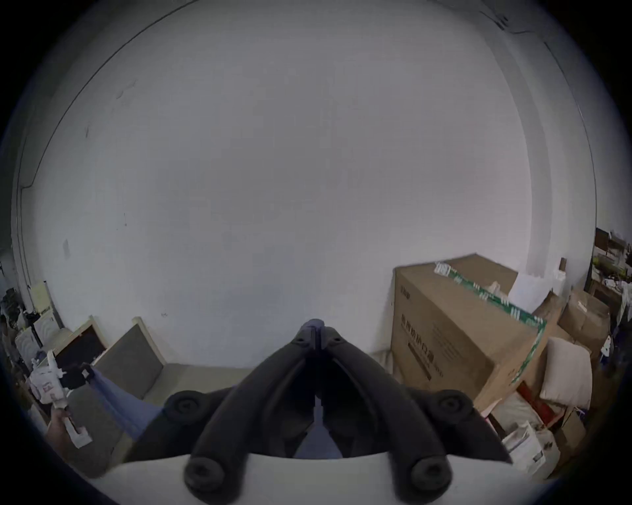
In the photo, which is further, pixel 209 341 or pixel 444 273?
pixel 209 341

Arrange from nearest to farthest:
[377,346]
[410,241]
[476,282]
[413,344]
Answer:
[476,282], [413,344], [410,241], [377,346]

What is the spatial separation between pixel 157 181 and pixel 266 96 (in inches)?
24.57

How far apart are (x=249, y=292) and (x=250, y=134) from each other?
2.215ft

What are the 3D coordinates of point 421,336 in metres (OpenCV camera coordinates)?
(0.401, 0.320, 0.594)

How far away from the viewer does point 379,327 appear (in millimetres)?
907

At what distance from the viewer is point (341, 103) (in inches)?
23.38

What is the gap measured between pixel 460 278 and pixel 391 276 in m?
0.320

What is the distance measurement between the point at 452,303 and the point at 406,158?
1.966 ft

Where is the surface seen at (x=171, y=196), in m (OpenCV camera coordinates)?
(-0.651, -0.257, 0.657)

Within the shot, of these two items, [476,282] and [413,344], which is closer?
[476,282]

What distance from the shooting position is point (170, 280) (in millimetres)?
765

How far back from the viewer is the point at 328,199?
0.714 meters

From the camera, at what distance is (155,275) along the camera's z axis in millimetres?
751

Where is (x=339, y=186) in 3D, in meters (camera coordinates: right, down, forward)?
(0.091, -0.260, 0.701)

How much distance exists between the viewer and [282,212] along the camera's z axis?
71.8 centimetres

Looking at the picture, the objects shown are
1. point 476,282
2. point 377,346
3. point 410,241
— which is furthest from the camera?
point 377,346

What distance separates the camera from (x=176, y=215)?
68.4 centimetres

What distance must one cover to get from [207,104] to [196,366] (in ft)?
4.779

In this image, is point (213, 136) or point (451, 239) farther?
point (451, 239)

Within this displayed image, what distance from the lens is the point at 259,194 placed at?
0.691m

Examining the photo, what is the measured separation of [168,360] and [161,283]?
660 mm

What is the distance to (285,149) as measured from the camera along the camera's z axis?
0.646 metres
